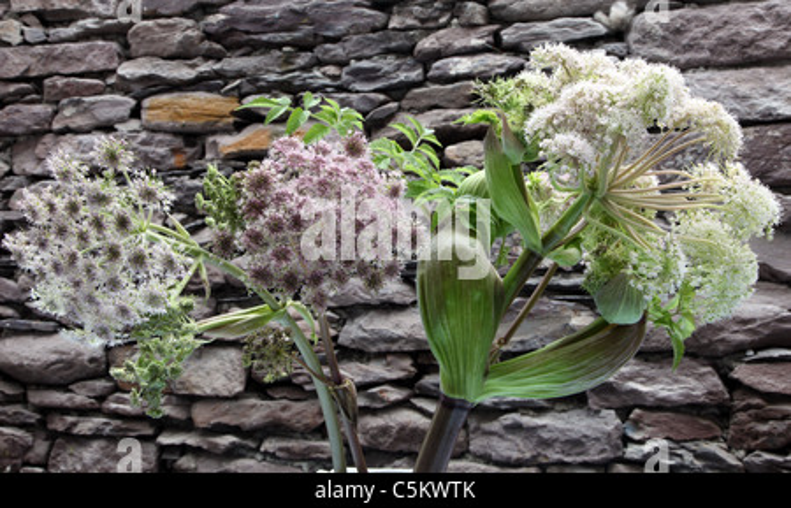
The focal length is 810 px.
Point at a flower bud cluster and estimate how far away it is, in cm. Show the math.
Pixel: (319, 218)
Edges: (290, 296), (347, 137)
Span in the image = √((347 - 290)² + (296 - 137)²) = 169 px
Actual span ≈ 11.7 cm
Depth = focal length × actual span / span in the image = 810 × 11.7 / 169 = 56.1 cm
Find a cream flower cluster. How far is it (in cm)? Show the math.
Pixel: (610, 109)
Edges: (522, 104), (737, 123)
Span in the image = √((737 - 522)² + (123 - 104)²) = 216 px
Actual span ≈ 14.0 cm
Depth = focal length × actual span / span in the image = 810 × 14.0 / 216 = 52.5 cm
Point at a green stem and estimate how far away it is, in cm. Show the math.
Pixel: (287, 322)
Edges: (164, 227), (345, 470)
Span in the image = √((345 - 164)² + (470 - 227)²) = 303 px
Actual span ≈ 24.9 cm
Depth = focal length × actual span / span in the image = 810 × 24.9 / 303 = 66.6 cm
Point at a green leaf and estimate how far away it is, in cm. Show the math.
Pixel: (459, 312)
Edges: (454, 234), (466, 399)
Span in the image = √((466 - 454)² + (399 - 234)²) = 165 px
Actual span ≈ 12.0 cm
Depth = focal length × actual span / span in the image = 810 × 12.0 / 165 = 58.9 cm
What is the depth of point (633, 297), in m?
0.567
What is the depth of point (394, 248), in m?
0.585
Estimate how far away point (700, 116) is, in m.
0.557
